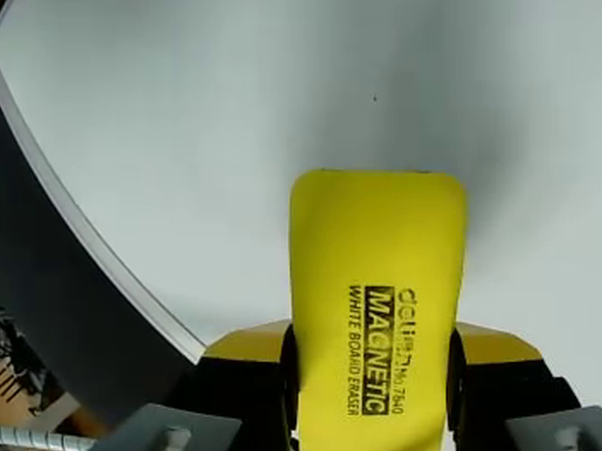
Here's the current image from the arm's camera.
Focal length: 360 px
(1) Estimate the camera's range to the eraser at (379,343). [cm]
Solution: 9.1 centimetres
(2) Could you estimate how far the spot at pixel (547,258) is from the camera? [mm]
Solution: 150 millimetres
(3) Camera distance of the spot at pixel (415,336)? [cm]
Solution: 9.0 centimetres
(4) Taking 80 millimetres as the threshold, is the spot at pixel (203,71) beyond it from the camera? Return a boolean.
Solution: true
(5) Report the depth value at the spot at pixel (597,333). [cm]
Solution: 15.1 centimetres
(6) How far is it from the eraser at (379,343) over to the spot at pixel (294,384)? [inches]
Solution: 1.0 inches
